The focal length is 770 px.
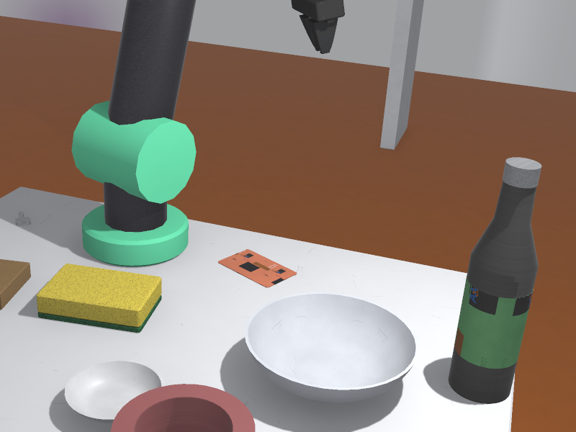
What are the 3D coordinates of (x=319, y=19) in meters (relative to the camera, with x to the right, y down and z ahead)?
(0.045, -0.284, 1.122)

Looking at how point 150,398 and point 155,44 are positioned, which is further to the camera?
point 155,44

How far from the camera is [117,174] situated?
89.2 cm

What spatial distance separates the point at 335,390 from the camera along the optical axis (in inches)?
26.11

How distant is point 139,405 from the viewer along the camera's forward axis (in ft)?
2.043

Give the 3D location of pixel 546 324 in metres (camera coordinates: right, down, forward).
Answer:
(0.778, 0.326, 2.327)

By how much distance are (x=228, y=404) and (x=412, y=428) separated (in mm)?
175

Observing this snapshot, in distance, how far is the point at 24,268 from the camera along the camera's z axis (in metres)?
0.872

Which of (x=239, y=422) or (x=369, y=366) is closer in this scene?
(x=239, y=422)

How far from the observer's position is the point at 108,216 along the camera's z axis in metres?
0.944

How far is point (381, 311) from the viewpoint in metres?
0.791

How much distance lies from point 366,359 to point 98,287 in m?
0.293

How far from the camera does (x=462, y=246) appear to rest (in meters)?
2.781

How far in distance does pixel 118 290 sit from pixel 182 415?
0.219 metres

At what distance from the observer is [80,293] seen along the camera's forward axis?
81.1 cm

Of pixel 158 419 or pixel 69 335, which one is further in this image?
pixel 69 335

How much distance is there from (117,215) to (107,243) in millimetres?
37
